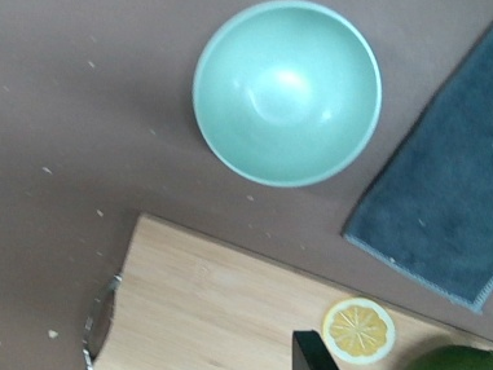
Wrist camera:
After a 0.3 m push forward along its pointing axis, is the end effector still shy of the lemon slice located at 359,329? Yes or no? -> no
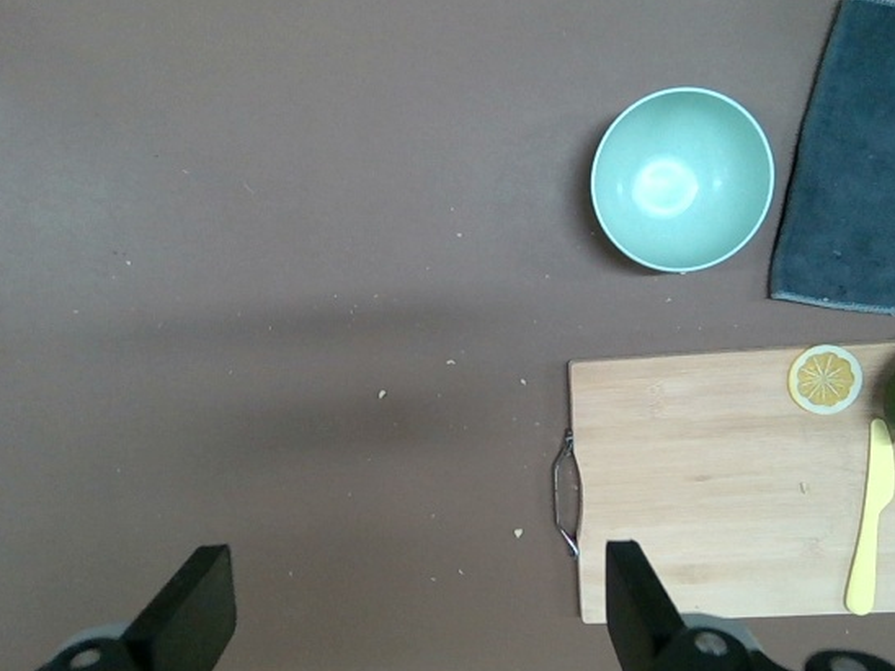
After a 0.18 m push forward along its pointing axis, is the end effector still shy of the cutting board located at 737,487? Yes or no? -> yes
